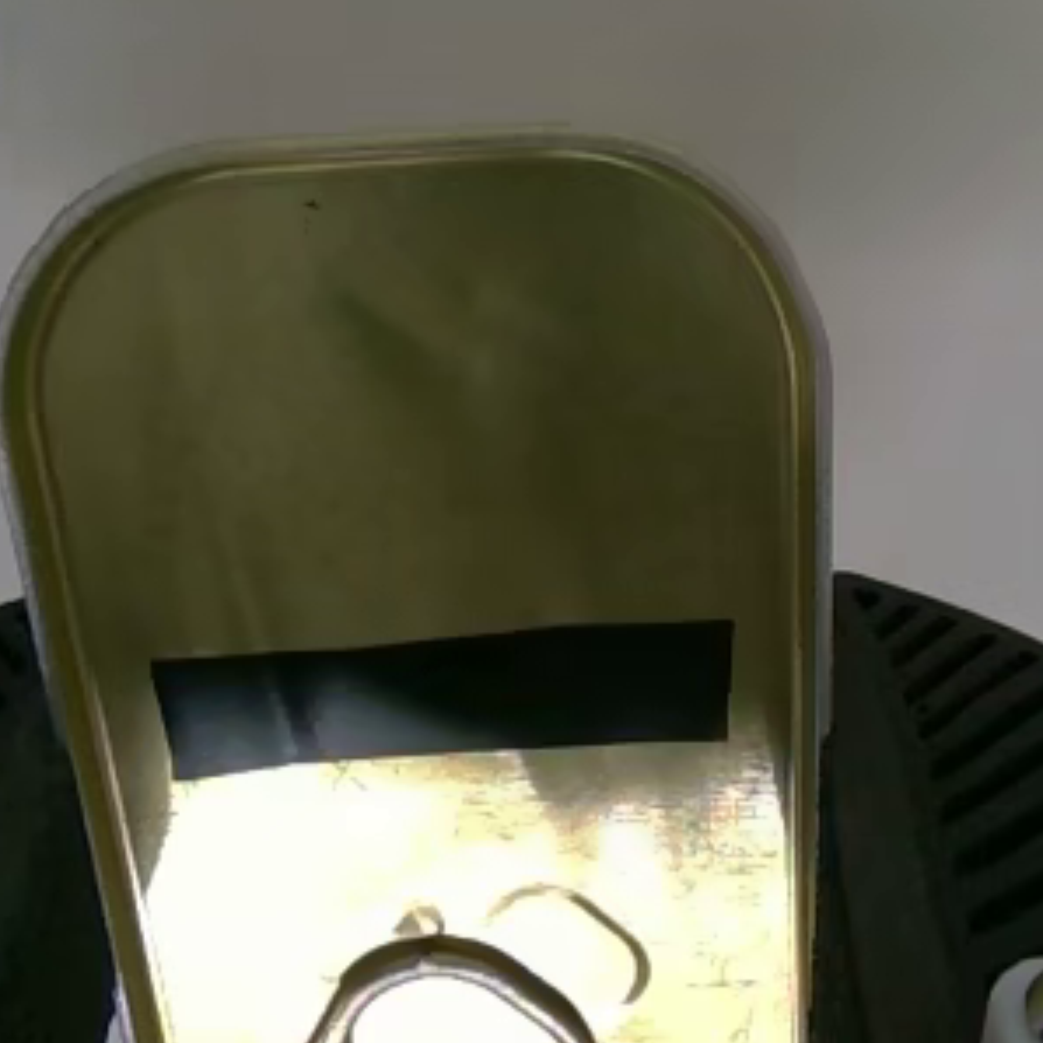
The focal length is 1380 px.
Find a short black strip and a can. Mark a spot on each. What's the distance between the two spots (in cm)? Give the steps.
Short black strip: at (575, 684), depth ~ 9.9 cm
Can: at (411, 453), depth ~ 9.4 cm
Offset across the image ~ 2.0 cm
Depth offset = 9.9 - 9.4 = 0.5 cm
Straight-line distance = sqrt(offset across the image**2 + depth offset**2) = sqrt(2.0**2 + 0.5**2) = 2.1 cm
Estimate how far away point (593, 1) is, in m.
0.179
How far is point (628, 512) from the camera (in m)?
0.095
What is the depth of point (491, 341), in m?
0.092
